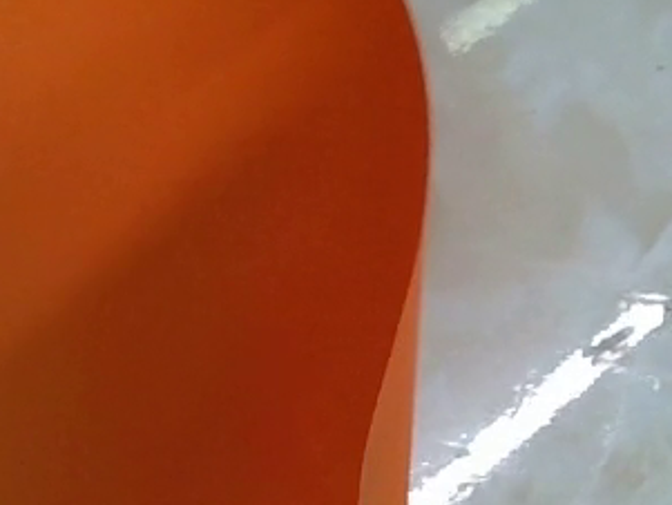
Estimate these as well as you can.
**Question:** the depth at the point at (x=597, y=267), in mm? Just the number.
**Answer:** 159

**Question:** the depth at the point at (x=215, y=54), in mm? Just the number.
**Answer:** 139

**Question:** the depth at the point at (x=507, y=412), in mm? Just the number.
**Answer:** 154

